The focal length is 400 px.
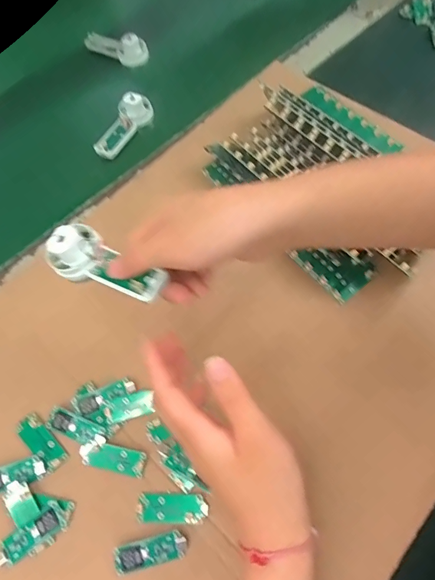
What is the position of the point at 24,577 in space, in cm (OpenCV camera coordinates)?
(-14.6, 21.7, 30.1)

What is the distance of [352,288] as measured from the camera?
0.37m

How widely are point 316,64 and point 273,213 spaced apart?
0.38 m

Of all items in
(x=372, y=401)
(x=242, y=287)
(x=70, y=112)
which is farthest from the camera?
(x=70, y=112)

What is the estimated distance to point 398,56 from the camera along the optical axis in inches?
21.27

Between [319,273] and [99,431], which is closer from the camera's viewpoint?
[99,431]

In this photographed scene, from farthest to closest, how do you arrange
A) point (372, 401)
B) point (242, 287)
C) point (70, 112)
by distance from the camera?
point (70, 112)
point (242, 287)
point (372, 401)

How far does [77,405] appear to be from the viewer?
32.8 cm

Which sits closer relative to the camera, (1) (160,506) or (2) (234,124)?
(1) (160,506)

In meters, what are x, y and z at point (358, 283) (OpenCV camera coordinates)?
(0.129, -0.006, 0.368)

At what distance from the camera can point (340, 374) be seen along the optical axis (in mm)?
346

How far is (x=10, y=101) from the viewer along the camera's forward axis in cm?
65.2

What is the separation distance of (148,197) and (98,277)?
17.5 centimetres

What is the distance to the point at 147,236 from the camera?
26.1 centimetres

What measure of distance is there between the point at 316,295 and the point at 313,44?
37.5 centimetres

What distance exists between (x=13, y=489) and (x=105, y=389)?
95mm

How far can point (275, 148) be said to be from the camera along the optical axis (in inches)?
15.46

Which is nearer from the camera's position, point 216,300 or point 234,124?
point 216,300

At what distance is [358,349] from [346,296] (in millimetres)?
49

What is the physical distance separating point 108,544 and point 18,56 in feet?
2.30

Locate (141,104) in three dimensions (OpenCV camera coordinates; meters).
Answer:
(-0.091, -0.221, 0.477)

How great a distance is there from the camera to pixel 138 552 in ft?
0.93

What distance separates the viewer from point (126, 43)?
52.9 centimetres
